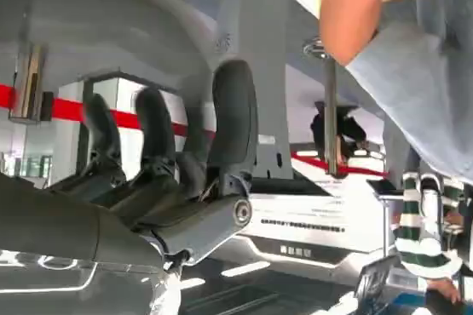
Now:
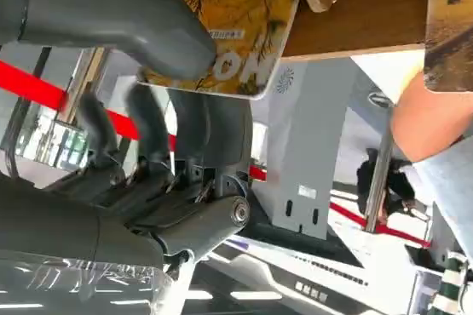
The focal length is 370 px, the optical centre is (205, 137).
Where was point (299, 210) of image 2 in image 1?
[263, 157]
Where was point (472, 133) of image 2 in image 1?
[384, 25]
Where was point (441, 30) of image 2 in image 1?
out of view
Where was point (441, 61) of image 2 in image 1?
out of view
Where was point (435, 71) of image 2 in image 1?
out of view
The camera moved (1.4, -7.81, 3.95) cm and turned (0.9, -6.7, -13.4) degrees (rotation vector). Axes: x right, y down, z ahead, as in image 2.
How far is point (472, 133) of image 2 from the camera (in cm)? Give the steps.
Same point in image 1: (384, 25)
Lens distortion: small
With the camera's turn undone = (384, 25) rotated by (-0.9, 6.7, 13.4) degrees = (462, 76)
Shift in y = 76 - 133 = -57 px
Pixels from centre = 76 - 137 = -61 px
Depth = (focal length * move down - pixels from centre * move ahead) / shift = (370 * (-7.81) - (-61) * 3.95) / (-57) = (-2889.7 - (-240.95)) / (-57) = -2648.75 / (-57) = 46.5 cm
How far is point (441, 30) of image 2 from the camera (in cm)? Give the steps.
Same point in image 1: out of view, so can't triangulate
Depth by eye ~ 8.6 cm
